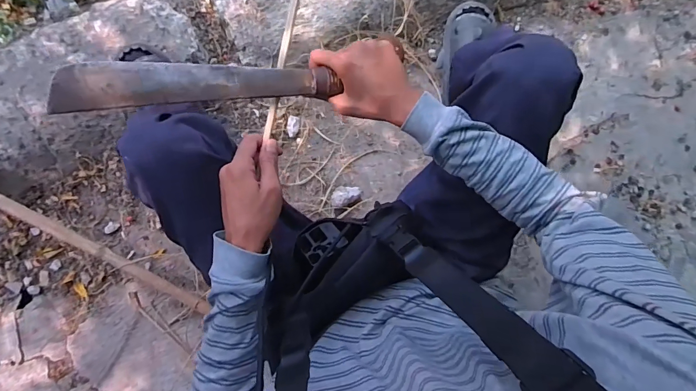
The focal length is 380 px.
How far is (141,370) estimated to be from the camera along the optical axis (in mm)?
1001

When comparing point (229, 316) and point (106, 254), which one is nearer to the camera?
point (229, 316)

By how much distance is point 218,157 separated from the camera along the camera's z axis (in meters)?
0.565

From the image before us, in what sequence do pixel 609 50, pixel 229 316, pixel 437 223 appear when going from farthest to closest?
pixel 609 50
pixel 437 223
pixel 229 316

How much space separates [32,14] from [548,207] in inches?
72.83

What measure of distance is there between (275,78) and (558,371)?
1.324 ft

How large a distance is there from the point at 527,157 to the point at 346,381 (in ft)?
1.155

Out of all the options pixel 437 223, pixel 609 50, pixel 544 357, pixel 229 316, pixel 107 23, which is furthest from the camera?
pixel 609 50

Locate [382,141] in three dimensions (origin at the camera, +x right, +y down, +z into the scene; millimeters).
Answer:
(93, -146, 1035)

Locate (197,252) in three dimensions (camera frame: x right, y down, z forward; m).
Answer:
(-0.216, 0.083, 0.550)

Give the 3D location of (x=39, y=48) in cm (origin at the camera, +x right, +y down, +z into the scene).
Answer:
(-74.7, -35.7, 92.6)

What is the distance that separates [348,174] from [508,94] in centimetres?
59.0

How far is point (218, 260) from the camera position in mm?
452

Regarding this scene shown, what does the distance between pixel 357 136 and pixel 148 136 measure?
629 mm

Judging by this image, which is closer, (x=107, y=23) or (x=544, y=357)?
(x=544, y=357)

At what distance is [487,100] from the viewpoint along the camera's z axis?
1.663 feet

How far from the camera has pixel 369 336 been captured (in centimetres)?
53.4

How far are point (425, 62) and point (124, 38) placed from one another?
2.489 feet

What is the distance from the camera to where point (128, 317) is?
1.023 meters

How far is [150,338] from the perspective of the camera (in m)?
1.001

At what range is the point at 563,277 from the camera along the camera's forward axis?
385 mm

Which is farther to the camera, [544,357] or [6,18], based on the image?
[6,18]

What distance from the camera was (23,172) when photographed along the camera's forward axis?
98.4 cm
